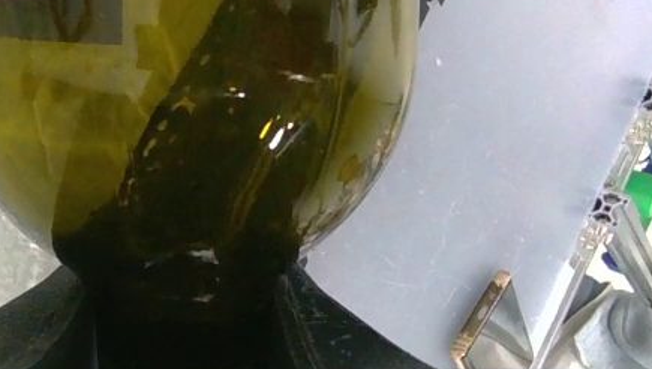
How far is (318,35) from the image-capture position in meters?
0.083

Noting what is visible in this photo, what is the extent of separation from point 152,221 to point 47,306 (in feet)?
0.079

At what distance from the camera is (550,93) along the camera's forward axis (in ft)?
1.649

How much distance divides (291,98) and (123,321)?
4.4 centimetres

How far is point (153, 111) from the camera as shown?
0.078m

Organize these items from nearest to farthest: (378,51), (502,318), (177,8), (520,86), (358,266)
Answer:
1. (177,8)
2. (378,51)
3. (358,266)
4. (520,86)
5. (502,318)

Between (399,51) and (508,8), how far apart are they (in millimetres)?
340

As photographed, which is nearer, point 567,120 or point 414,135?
point 414,135

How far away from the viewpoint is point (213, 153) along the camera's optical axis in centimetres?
8.1

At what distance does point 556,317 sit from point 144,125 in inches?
26.27

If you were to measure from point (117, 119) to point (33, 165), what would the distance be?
0.013 metres

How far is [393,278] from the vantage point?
40.5cm

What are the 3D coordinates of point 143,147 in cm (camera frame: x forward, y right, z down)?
(7.9, -2.3, -0.5)

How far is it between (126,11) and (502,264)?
49.3 centimetres

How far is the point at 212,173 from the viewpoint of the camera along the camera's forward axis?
8.2 centimetres

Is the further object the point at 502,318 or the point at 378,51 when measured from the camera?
the point at 502,318

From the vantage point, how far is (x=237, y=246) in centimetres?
9.1

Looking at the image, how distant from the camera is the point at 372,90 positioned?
0.096m

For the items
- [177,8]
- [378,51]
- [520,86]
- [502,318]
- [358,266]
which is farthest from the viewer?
[502,318]

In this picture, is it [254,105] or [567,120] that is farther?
[567,120]

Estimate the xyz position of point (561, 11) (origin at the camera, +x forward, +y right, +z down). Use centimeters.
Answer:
(47.4, 15.9, -12.0)

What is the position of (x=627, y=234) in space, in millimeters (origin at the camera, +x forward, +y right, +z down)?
(717, 303, 51)

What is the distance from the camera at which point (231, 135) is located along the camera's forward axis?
0.265 ft
